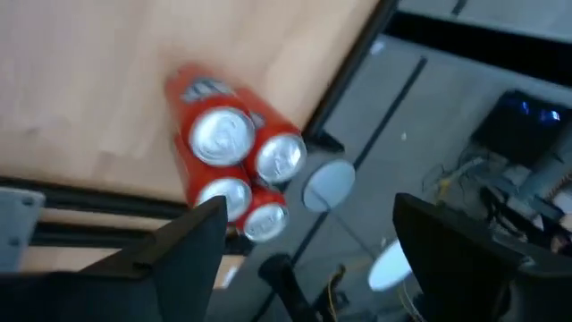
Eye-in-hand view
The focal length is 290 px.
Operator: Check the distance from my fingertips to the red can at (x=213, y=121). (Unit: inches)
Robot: From the fingertips, the distance to the red can at (x=213, y=121) comes to 7 inches.
